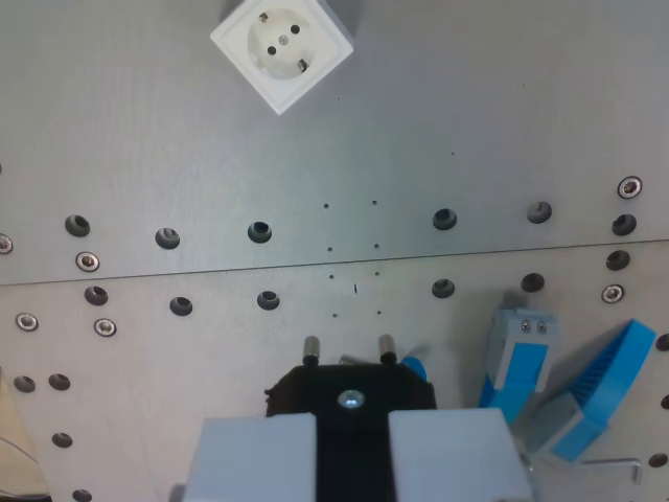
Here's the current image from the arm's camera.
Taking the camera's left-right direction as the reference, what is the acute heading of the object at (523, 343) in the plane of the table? 82°
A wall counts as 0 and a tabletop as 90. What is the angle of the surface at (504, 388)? 81°
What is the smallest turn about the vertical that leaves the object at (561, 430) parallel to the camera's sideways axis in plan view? 59°
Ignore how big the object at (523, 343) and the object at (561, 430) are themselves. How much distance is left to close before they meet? 1.5 inches
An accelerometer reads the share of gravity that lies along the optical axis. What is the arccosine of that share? 27°
